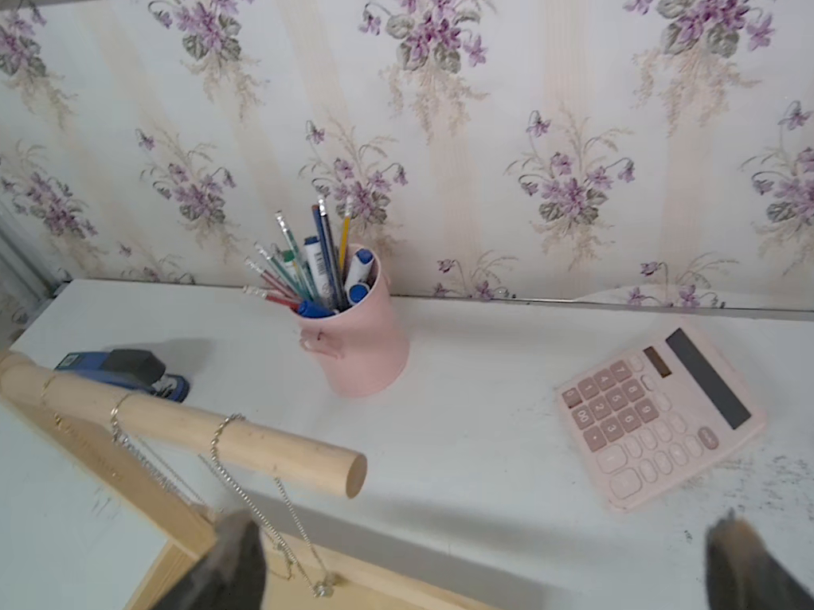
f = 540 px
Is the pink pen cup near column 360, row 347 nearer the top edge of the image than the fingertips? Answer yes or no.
yes
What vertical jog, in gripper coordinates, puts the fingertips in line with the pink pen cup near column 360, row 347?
8.7 inches down
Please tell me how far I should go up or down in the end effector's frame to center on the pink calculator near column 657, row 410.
9.5 inches down
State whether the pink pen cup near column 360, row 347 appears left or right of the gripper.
left
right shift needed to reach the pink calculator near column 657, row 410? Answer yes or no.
yes
